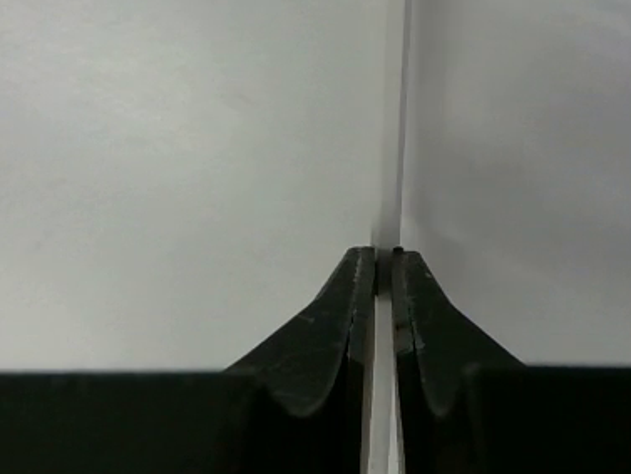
Question: From the slim pale utensil at pixel (402,24), how far is point (87,362)? Use millimetres.
Answer: 149 millimetres.

Question: what is distance of the slim pale utensil at pixel (402,24) to the camera
Use millimetres.
Answer: 142 millimetres.

Question: How far is point (164,253) from where the picture was taken? Use millimetres.
Answer: 193 millimetres.

Question: I'm wondering how far point (248,280) is from point (210,106). Use millimetres.
Answer: 51 millimetres.

